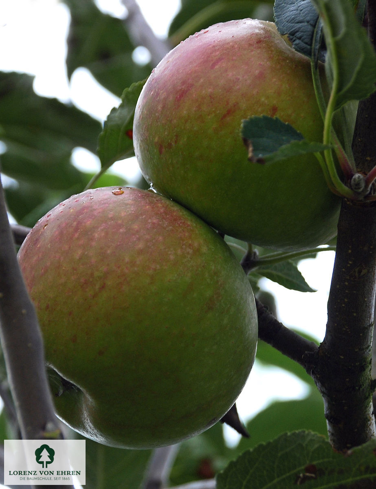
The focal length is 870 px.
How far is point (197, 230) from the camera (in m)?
0.261
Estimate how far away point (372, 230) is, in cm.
24.4
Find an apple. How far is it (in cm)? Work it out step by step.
Position in the image: (139, 316)
Opposite edges: (86, 190), (188, 435)
Apparent size = √((188 − 86)² + (435 − 190)²) = 265 px
True size ≈ 7.6 cm
Distance from the camera = focal length × true size / apparent size = 870 × 7.6 / 265 = 25.0 cm
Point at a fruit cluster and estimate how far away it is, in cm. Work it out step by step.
Position in the image: (168, 251)
Opposite edges: (95, 438), (273, 25)
Apparent size = √((273 − 95)² + (438 − 25)²) = 450 px
True size ≈ 13.1 cm
Distance from the camera = focal length × true size / apparent size = 870 × 13.1 / 450 = 25.3 cm
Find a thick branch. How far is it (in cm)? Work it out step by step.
Position in the image: (284, 338)
Opposite edges: (256, 305), (310, 361)
Apparent size = √((310 − 256)² + (361 − 305)²) = 78 px
True size ≈ 2.6 cm
Distance from the camera = focal length × true size / apparent size = 870 × 2.6 / 78 = 29.0 cm
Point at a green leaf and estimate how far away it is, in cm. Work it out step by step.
Position in the image: (119, 129)
Opposite edges: (105, 169), (137, 82)
Apparent size = √((137 − 105)² + (169 − 82)²) = 93 px
True size ≈ 3.5 cm
Distance from the camera = focal length × true size / apparent size = 870 × 3.5 / 93 = 32.7 cm
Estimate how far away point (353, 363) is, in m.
0.266
